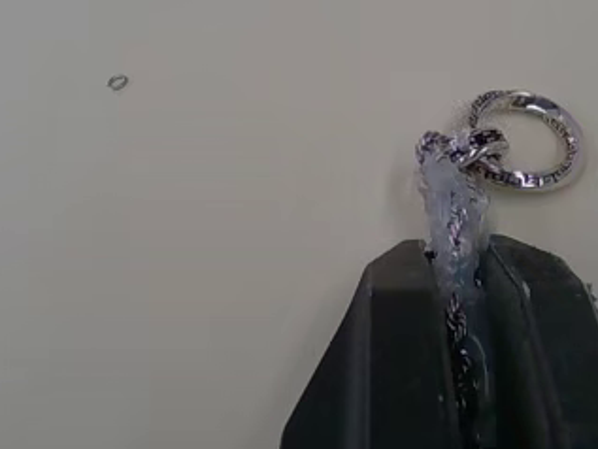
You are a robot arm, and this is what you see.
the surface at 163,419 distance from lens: 9.3 cm.
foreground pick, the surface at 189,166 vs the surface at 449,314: The surface at 449,314.
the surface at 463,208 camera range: 9.5 cm.
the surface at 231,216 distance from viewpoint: 10.9 cm.
